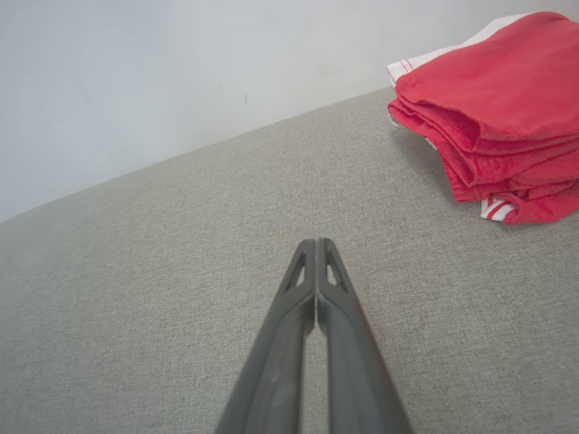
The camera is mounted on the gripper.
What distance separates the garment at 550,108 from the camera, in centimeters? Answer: 15.4
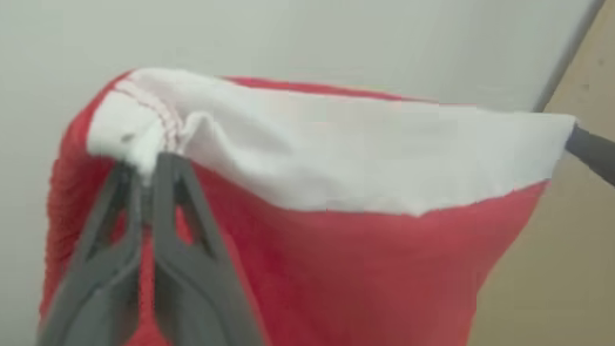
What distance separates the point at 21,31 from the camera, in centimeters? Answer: 42.1
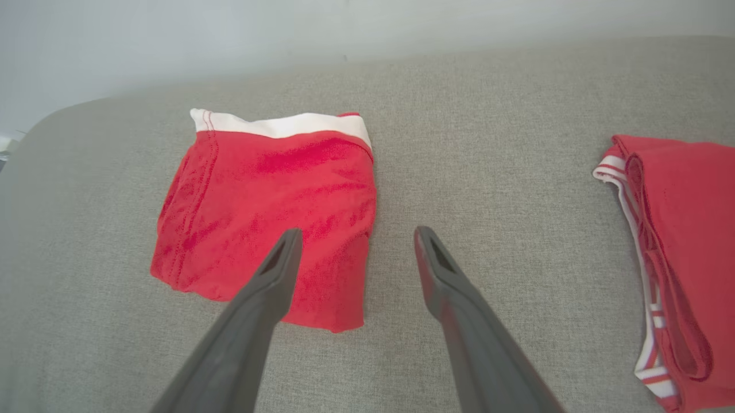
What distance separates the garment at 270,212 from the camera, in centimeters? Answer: 20.8
